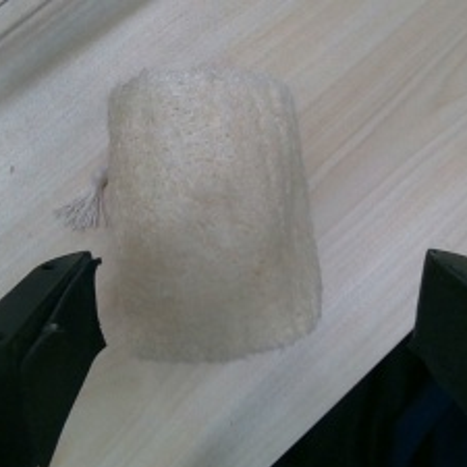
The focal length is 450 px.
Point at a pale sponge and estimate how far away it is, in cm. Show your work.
Location: (214, 254)
Opposite edges: (198, 71), (223, 360)
Size in the image = √((223 - 198)² + (360 - 71)²) = 290 px
Physical size ≈ 7.6 cm
Distance from the camera = focal length · physical size / size in the image = 450 · 7.6 / 290 = 11.8 cm
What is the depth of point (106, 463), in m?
0.182
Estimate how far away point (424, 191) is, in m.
0.199
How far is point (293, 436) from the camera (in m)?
0.199
